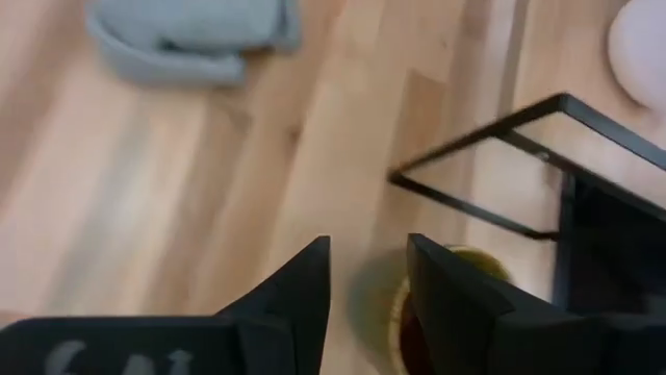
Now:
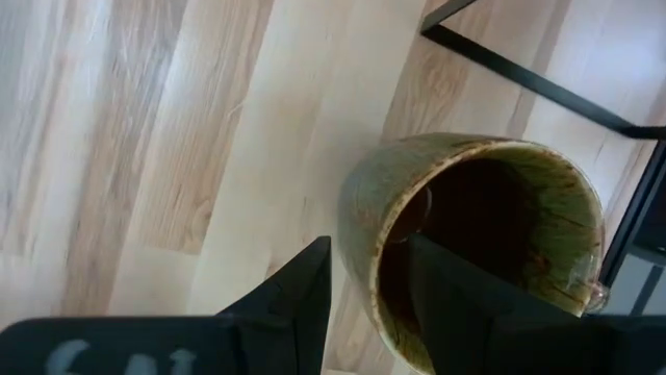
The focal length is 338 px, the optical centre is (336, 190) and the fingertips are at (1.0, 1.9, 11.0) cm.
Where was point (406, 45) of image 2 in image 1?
[379, 189]
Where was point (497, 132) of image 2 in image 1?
[448, 242]
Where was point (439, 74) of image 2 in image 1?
[403, 206]
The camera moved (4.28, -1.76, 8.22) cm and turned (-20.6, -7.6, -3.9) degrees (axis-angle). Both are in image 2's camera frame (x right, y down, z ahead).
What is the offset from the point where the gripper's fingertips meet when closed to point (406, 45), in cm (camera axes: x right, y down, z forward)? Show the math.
Match in image 1: (379, 189)
Lens distortion: small
With the camera's turn undone = (379, 189) rotated by (20.6, 7.6, 3.9) degrees = (435, 65)
Disparity in x = 435 - 406 = 29 px
Pixels from centre = 435 - 336 = 99 px
Depth = (focal length * move right - pixels from centre * move ahead) / disparity = (338 * 4.28 - 99 * 8.22) / 29 = (1446.64 - 813.78) / 29 = 632.86 / 29 = 21.8 cm
Right of the camera = (x - centre x) * depth / focal length = (406 - 336) * 21.8 / 338 = 4.5 cm
Down from the camera = (y - centre y) * depth / focal length = (45 - 190) * 21.8 / 338 = -9.4 cm
Offset = (right, down, depth) - fingertips = (4.5, -9.4, 21.8) - (1.0, 1.9, 11.0) = (3.5, -11.3, 10.8) cm
Between the fingers? no
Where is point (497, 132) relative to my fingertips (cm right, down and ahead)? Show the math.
Match in image 1: (448, 242)
Lens distortion: small
With the camera's turn undone = (448, 242) rotated by (20.6, 7.6, 3.9) degrees = (502, 128)
Disparity in x = 502 - 497 = 5 px, too small to triangulate
Estimated depth ≈ 24.9 cm
Right of the camera = (x - centre x) * depth / focal length = (497 - 336) * 24.9 / 338 = 11.9 cm
Down from the camera = (y - centre y) * depth / focal length = (132 - 190) * 24.9 / 338 = -4.3 cm
Offset = (right, down, depth) - fingertips = (11.9, -4.3, 24.9) - (1.0, 1.9, 11.0) = (10.9, -6.2, 13.9) cm
Between the fingers? no
